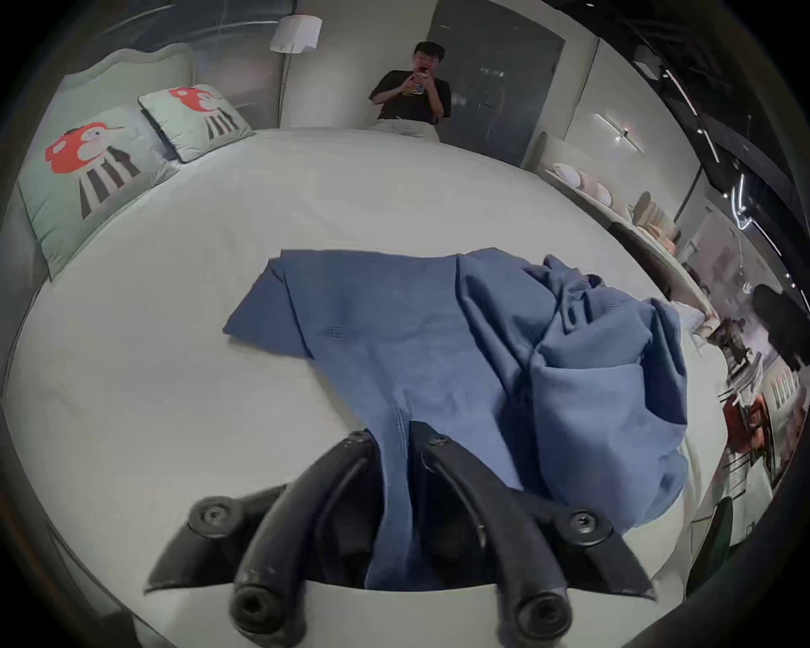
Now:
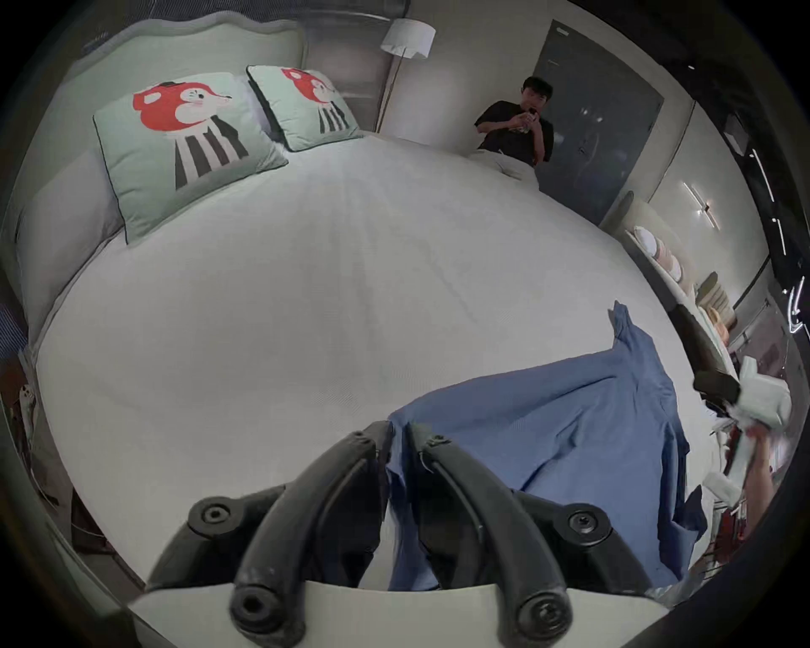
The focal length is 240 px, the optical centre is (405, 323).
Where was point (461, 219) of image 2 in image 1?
[337, 166]
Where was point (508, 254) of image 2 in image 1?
[388, 181]
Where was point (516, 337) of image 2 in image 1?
[388, 235]
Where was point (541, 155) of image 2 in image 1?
[439, 111]
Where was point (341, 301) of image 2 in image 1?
[201, 249]
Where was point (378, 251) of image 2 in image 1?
[243, 205]
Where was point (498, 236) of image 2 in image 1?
[377, 171]
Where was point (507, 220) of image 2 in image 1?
[392, 161]
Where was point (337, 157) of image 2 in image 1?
[225, 155]
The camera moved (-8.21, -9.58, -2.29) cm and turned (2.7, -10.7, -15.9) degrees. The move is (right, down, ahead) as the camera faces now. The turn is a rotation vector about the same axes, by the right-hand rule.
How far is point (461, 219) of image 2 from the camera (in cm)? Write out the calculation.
Same point in image 1: (337, 166)
Lens distortion: too large to triangulate
Depth: about 44.2 cm
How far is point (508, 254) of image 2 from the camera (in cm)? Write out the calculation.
Same point in image 1: (388, 181)
Lens distortion: too large to triangulate
Depth: about 40.0 cm
